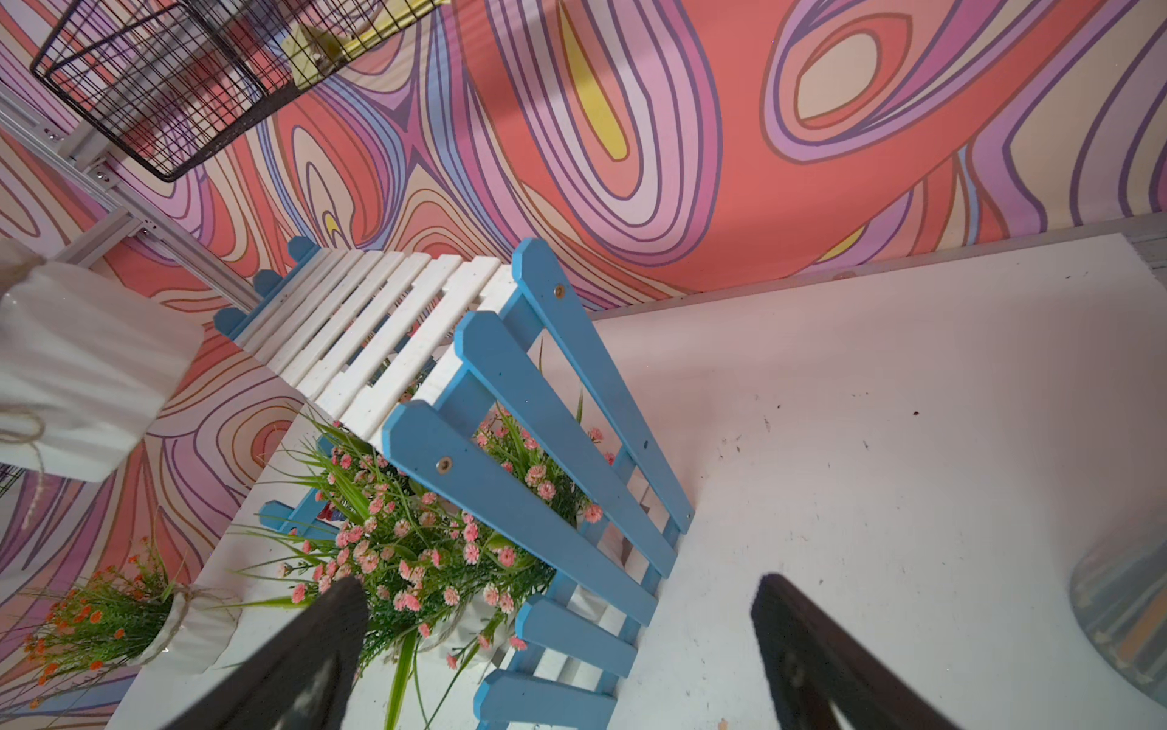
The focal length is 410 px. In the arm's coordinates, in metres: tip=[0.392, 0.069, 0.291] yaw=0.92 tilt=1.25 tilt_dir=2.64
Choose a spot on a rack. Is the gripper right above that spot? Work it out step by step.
Rack: pixel (404, 328)
Going straight down, the gripper lands at: (729, 719)
Offset right in the picture ≈ -0.096 m
Offset up in the picture ≈ 0.133 m
Picture right, in the arm's axes = (cos(yaw), sin(yaw)) = (cos(0.92), sin(0.92)) = (0.606, 0.796)
Picture up, in the arm's axes = (-sin(yaw), cos(yaw)) = (-0.796, 0.606)
Move = offset right * picture right + offset up * picture up = -0.096 * (0.606, 0.796) + 0.133 * (-0.796, 0.606) = (-0.164, 0.004) m
New position = tip + move = (0.392, 0.069) + (-0.164, 0.004) = (0.228, 0.073) m
Length of the move = sqrt((-0.164)^2 + 0.004^2) = 0.164 m
Lined up (within 0.02 m)? 0.164 >= 0.02, so no
